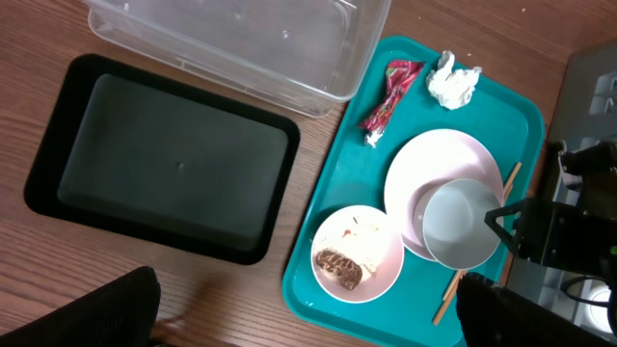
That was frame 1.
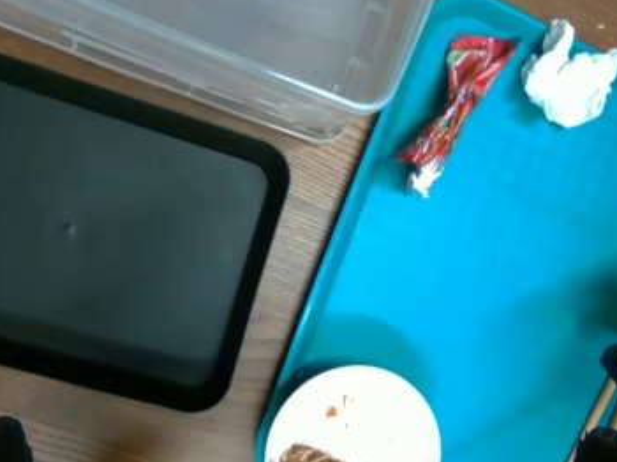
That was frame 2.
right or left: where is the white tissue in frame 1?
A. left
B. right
B.
